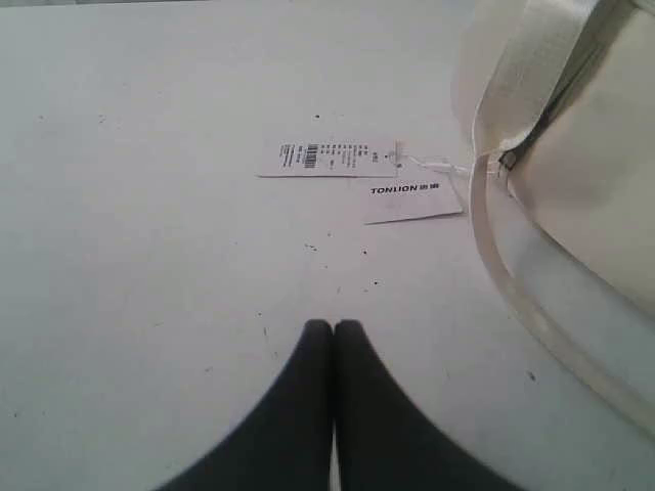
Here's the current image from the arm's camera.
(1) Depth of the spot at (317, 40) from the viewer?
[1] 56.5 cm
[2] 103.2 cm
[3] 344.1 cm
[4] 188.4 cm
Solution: 1
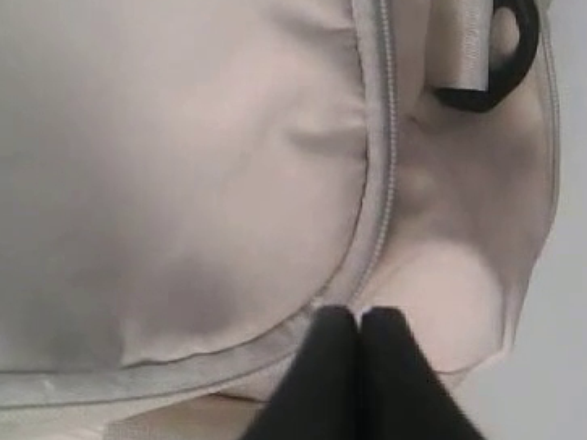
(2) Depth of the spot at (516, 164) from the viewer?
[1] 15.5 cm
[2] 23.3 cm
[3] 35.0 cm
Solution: 2
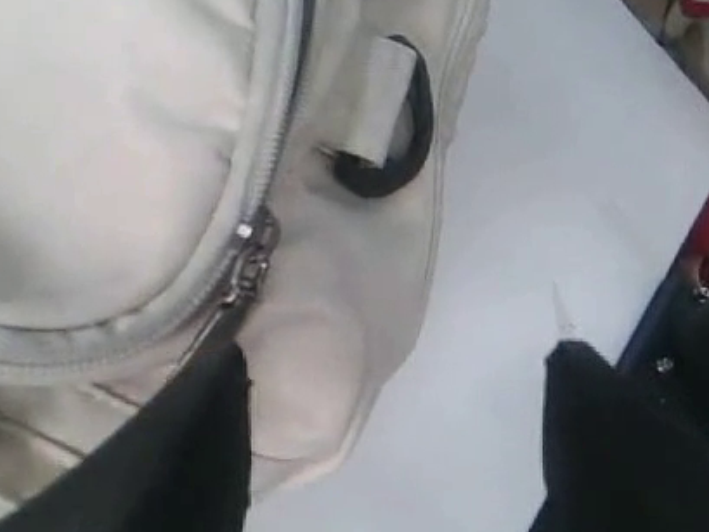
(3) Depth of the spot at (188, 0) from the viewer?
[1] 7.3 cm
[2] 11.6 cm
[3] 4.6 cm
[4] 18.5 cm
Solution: 4
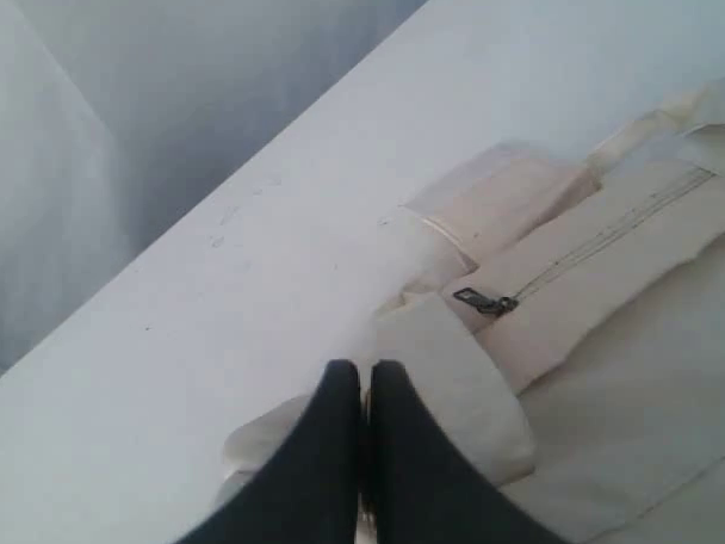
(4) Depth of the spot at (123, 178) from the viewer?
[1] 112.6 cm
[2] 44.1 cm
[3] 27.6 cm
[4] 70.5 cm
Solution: 2
